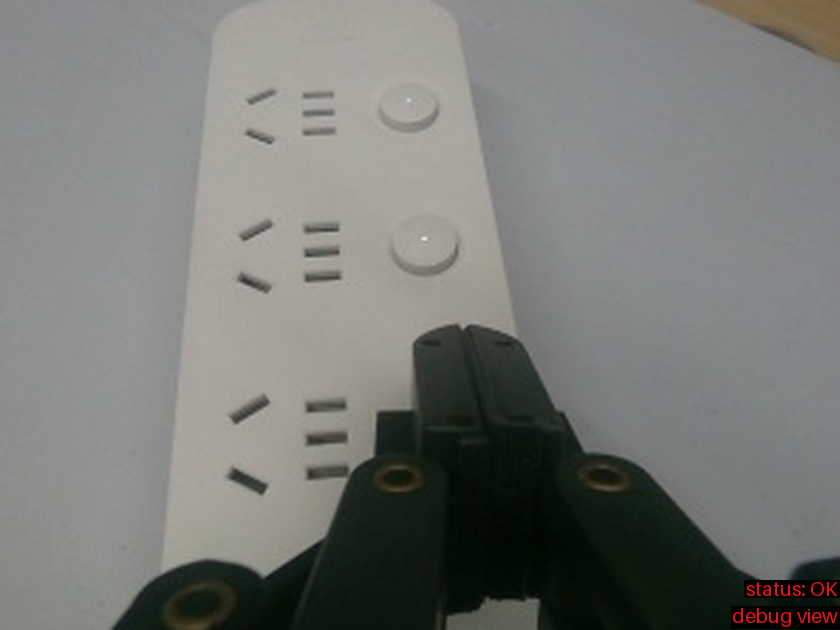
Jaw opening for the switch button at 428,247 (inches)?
approx. 0.5 inches
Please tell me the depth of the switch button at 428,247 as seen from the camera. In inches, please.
approx. 5.2 inches
